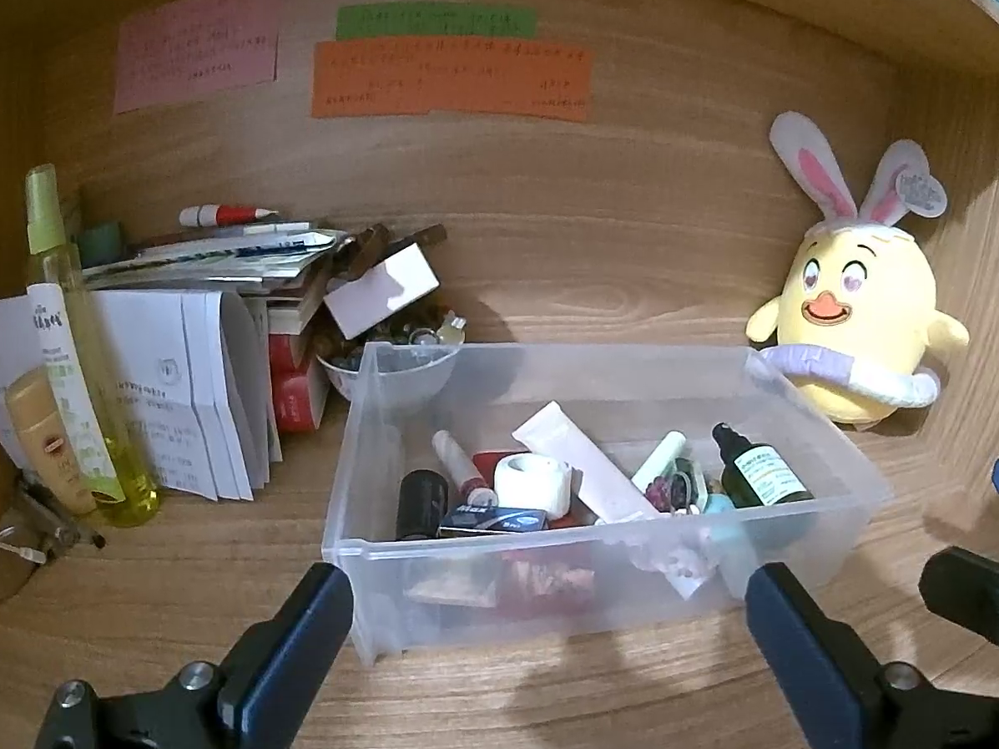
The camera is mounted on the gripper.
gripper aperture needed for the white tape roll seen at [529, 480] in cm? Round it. 4cm
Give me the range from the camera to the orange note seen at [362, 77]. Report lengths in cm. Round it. 29cm
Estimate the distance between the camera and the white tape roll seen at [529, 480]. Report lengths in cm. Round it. 25cm
